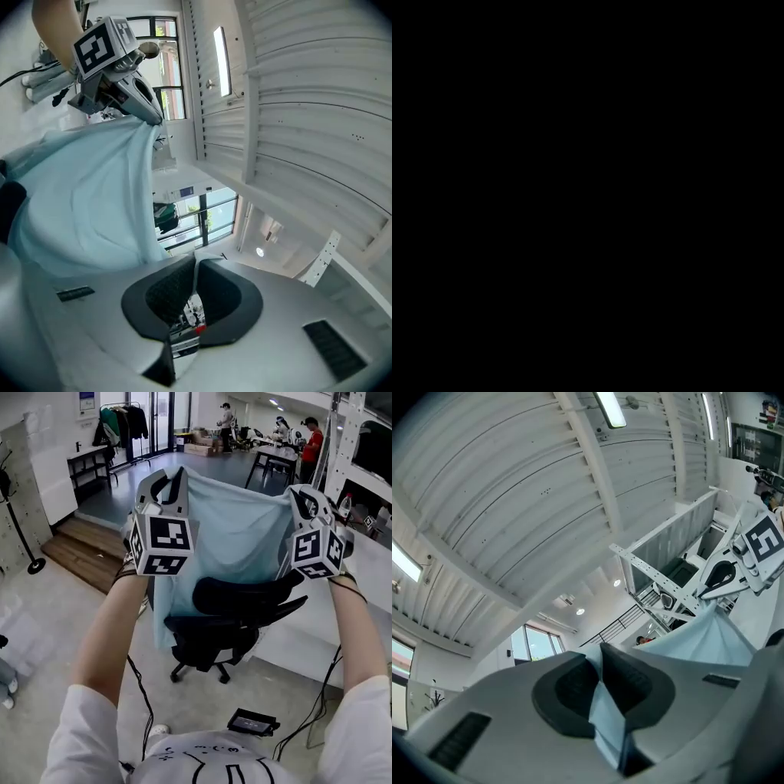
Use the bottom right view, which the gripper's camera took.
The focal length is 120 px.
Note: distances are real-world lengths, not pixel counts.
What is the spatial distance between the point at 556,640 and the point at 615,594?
14.769 ft

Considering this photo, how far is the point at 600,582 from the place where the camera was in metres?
6.828

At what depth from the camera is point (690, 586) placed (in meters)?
0.413

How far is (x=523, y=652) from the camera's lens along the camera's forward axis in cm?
354.1

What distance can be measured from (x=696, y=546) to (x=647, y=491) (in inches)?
158.02

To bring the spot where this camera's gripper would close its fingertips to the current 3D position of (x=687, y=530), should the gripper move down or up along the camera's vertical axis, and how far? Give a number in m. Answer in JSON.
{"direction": "up", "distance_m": 0.664}

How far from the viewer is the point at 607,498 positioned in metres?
1.224

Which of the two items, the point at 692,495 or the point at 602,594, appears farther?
the point at 602,594

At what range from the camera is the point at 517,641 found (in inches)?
144.76

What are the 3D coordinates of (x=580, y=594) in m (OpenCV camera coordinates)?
(-0.459, 0.368, 6.537)

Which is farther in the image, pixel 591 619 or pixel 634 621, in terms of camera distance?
pixel 591 619

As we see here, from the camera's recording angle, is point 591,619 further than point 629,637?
Yes

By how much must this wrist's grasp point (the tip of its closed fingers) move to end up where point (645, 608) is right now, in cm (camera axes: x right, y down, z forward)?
(50.4, 13.7, 85.8)

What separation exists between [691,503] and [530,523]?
2.627 metres

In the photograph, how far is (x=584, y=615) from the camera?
7.562 metres

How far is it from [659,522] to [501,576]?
266.8cm

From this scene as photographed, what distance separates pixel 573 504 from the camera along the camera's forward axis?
1244 mm

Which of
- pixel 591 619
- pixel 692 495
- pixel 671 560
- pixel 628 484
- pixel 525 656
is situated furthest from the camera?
pixel 591 619

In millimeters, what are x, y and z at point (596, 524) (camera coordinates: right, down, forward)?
(115, -923, 1556)

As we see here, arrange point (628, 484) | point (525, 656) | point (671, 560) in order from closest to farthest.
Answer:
point (671, 560)
point (628, 484)
point (525, 656)

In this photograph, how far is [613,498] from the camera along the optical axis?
3.988 feet

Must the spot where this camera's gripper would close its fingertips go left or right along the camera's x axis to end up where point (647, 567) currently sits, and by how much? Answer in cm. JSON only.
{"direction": "right", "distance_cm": 29.7}

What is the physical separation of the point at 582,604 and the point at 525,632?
144.78 inches

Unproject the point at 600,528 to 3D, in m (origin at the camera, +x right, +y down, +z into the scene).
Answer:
(0.178, -0.908, 1.614)

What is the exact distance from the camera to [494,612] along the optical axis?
167.8cm

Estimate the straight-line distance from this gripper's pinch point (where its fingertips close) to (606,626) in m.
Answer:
7.077

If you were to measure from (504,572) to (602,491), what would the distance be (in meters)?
1.643
